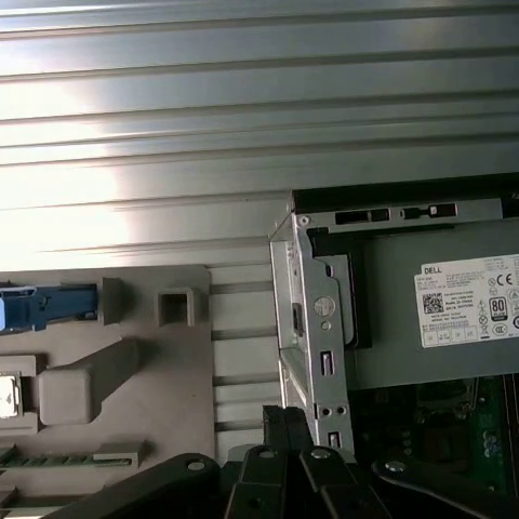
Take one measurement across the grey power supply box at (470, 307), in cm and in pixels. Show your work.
Actual size ≈ 7.7 cm
Edge pixels: (462, 226), (477, 375)
Size in pixels = √((477 - 462)² + (375 - 226)²) = 150 px
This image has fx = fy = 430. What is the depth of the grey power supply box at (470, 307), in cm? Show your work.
Distance from the camera = focal length × actual size / size in pixels = 430 × 7.7 / 150 = 22.1 cm
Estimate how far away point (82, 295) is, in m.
0.31
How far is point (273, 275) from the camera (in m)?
0.37
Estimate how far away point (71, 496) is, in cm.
35.8
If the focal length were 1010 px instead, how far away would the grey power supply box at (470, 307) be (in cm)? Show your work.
Distance from the camera = focal length × actual size / size in pixels = 1010 × 7.7 / 150 = 51.8 cm
